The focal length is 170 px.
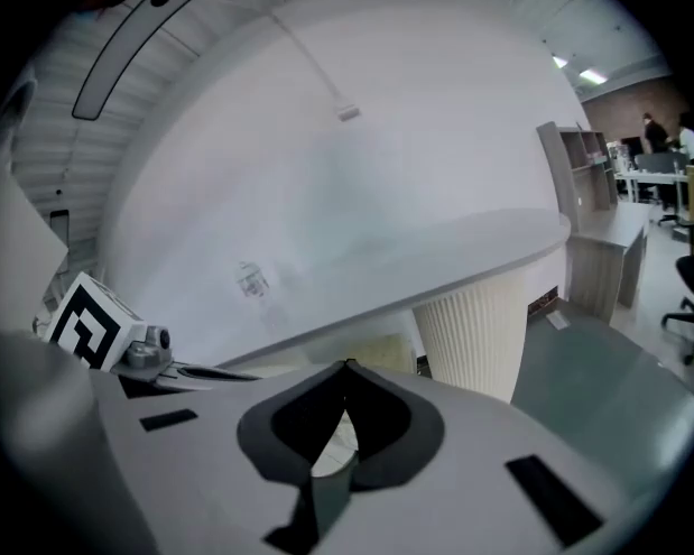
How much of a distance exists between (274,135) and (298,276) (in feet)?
2.051

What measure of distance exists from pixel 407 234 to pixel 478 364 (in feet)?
1.645

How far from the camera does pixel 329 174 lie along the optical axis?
0.595 metres

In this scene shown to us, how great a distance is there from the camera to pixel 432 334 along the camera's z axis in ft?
1.126

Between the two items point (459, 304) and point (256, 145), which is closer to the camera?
point (459, 304)

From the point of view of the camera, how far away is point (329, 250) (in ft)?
2.243

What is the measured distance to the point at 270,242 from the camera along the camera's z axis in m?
0.693

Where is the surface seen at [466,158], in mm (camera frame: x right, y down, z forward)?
(493, -490, 522)

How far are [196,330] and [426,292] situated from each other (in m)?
1.361

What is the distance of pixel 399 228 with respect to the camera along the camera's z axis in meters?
0.635

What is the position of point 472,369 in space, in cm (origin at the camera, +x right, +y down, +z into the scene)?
(28.4, 21.0, 30.4)

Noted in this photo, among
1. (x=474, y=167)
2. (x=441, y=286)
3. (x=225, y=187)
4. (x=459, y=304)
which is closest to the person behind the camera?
(x=441, y=286)

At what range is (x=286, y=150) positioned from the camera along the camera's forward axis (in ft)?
1.885

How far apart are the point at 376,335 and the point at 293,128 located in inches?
39.68

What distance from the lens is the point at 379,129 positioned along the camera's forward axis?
20.66 inches

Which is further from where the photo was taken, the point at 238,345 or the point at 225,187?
the point at 238,345

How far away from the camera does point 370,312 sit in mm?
221

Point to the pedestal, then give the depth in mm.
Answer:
(478, 330), 260 mm
